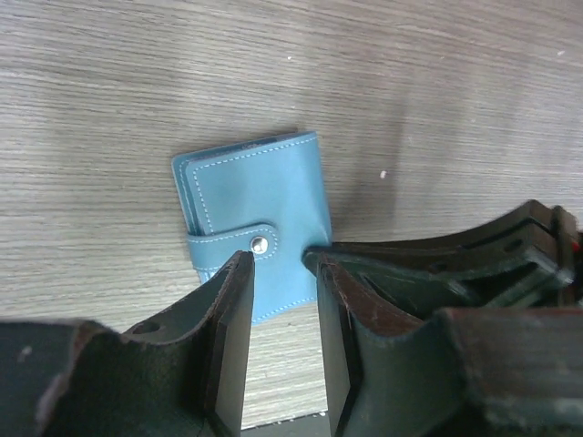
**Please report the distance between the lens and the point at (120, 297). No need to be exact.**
0.20 m

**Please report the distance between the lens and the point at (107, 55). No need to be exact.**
0.16 m

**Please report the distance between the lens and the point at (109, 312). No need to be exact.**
0.20 m

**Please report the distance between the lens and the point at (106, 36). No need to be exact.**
0.16 m

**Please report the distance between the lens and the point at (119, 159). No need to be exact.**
0.18 m

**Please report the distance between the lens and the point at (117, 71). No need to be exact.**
0.17 m

